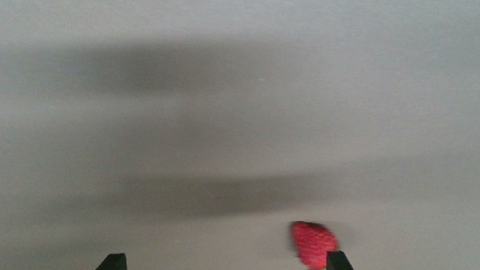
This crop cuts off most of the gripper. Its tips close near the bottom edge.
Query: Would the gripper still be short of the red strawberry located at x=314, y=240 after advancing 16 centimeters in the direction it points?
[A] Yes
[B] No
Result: B
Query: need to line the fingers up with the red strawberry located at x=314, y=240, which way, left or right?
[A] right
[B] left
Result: A
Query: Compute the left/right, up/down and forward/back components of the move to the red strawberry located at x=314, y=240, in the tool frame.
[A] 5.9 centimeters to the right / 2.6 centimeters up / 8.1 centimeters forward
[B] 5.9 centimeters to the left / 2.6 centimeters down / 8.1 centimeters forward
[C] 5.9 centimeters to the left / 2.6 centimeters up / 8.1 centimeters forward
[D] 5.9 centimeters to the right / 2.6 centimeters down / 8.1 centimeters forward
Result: D
